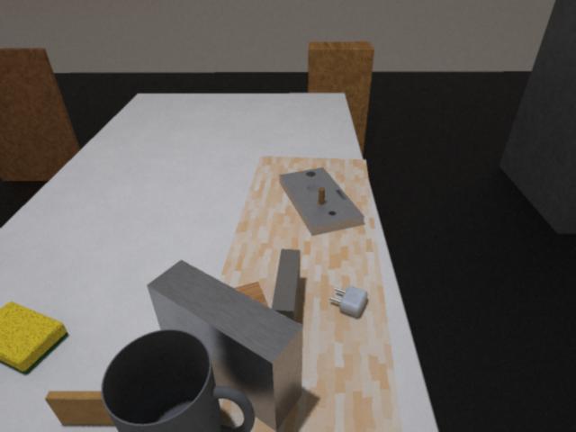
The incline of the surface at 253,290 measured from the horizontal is 0°.
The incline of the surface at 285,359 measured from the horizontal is 90°.
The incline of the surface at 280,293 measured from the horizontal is 0°.
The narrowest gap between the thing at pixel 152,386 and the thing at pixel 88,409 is 1 inch.
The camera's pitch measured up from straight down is 54°.
